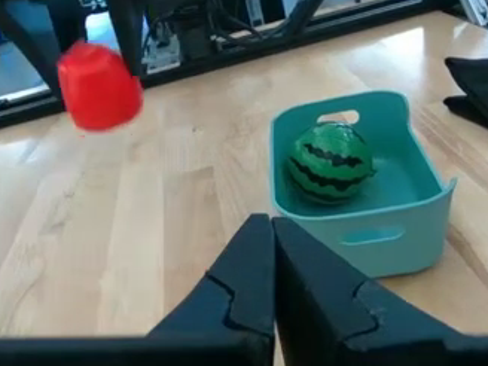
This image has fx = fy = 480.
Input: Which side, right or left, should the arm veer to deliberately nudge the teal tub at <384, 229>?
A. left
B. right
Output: B
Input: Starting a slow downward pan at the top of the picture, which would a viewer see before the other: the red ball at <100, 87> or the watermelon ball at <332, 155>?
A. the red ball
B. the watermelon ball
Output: A
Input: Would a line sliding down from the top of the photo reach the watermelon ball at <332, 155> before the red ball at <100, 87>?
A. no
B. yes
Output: A
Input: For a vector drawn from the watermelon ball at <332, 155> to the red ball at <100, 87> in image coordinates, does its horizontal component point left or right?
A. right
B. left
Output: B
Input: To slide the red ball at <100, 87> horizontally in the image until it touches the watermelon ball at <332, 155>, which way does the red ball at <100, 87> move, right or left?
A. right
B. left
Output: A
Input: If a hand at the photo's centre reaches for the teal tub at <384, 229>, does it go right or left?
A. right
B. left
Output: A
